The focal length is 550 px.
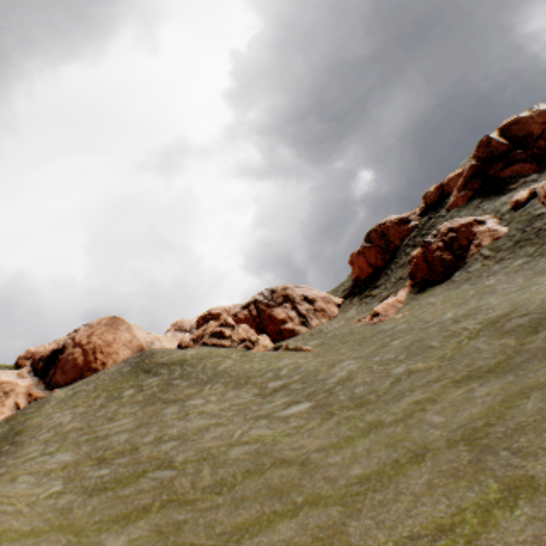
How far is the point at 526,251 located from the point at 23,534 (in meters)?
26.0

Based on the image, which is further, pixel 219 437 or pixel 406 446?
pixel 219 437

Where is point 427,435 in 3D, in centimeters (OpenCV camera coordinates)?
(357, 386, 1412)

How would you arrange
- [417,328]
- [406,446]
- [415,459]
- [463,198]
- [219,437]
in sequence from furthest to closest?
1. [463,198]
2. [417,328]
3. [219,437]
4. [406,446]
5. [415,459]

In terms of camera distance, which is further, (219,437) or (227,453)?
(219,437)

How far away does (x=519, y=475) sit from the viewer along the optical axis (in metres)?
10.7

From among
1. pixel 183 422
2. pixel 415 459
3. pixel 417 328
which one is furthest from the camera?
pixel 417 328

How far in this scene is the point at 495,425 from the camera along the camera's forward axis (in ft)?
42.4

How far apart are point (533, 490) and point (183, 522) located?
7800 millimetres

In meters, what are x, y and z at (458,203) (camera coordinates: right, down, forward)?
(13.39, -5.28, 42.59)

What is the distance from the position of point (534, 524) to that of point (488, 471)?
2200 millimetres

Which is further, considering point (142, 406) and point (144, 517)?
point (142, 406)

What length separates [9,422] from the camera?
36240mm

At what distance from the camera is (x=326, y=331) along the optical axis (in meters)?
40.5

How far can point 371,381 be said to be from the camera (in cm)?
2125

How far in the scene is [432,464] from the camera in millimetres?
12519

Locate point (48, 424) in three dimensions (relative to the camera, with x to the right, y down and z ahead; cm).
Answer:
(-1289, 857, 3032)

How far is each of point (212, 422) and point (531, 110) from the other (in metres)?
34.0

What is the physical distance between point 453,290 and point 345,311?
51.6 feet

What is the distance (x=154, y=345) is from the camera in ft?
242

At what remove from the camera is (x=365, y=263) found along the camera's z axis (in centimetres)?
5136

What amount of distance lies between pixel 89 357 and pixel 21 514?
3030 cm

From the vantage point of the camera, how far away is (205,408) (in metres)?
25.1
